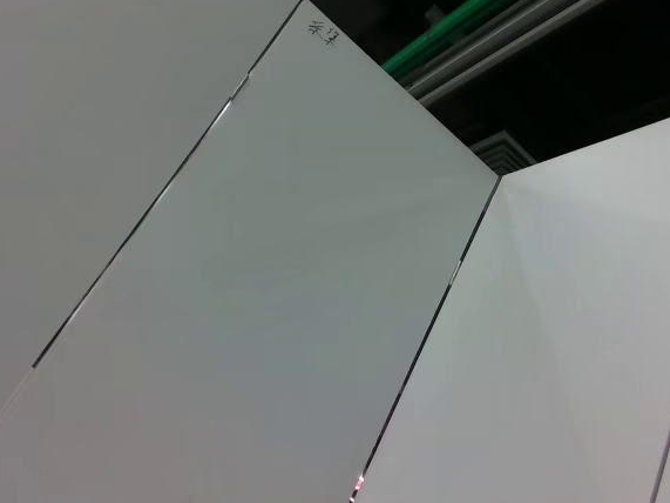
**Question:** Give me the depth of point column 435, row 284.
**Answer:** 0.963m

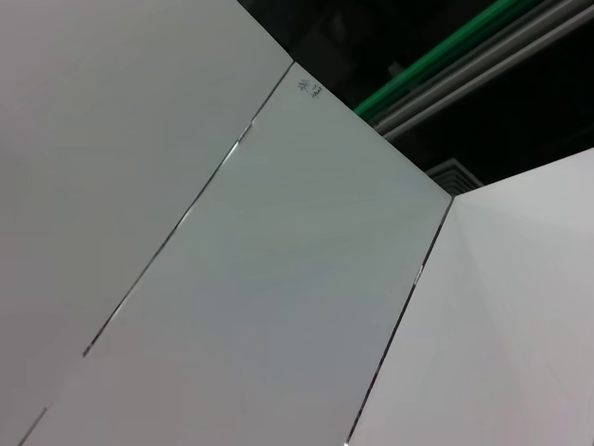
**Question:** Give me the depth of point column 535, row 390.
**Answer:** 0.633m

